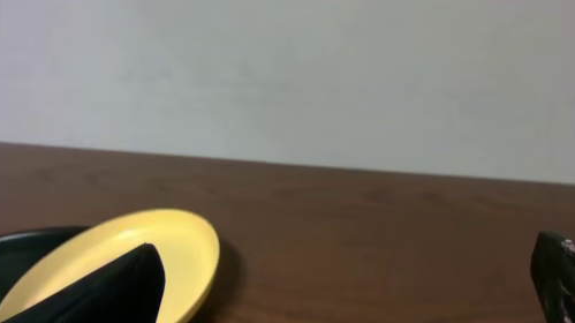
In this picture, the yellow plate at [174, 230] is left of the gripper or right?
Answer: left
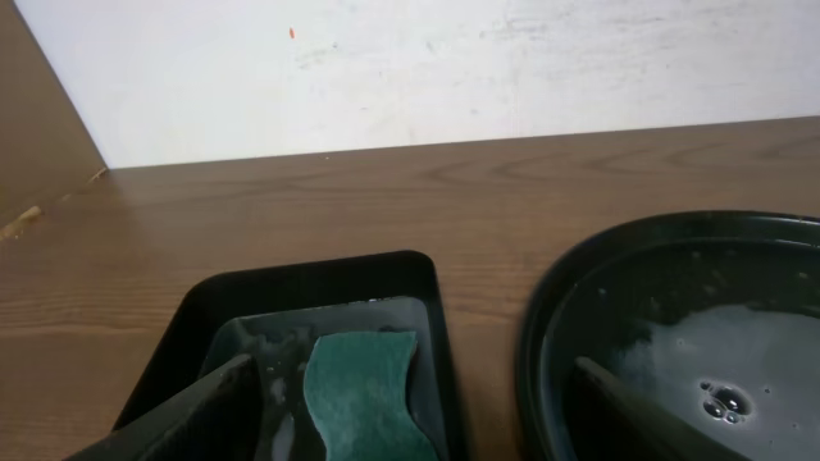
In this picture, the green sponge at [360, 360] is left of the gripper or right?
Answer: left
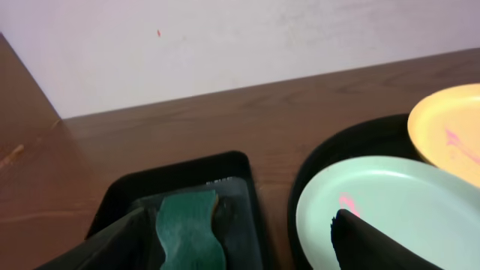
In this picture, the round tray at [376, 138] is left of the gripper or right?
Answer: right
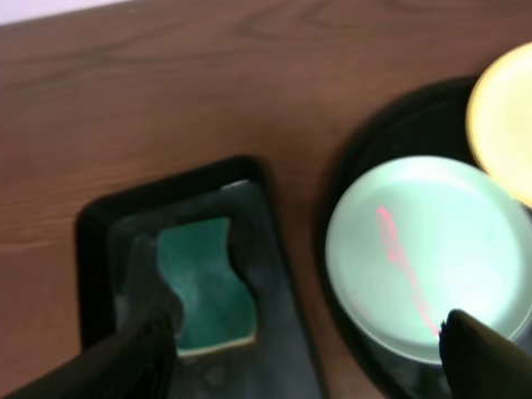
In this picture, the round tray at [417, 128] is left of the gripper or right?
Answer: right
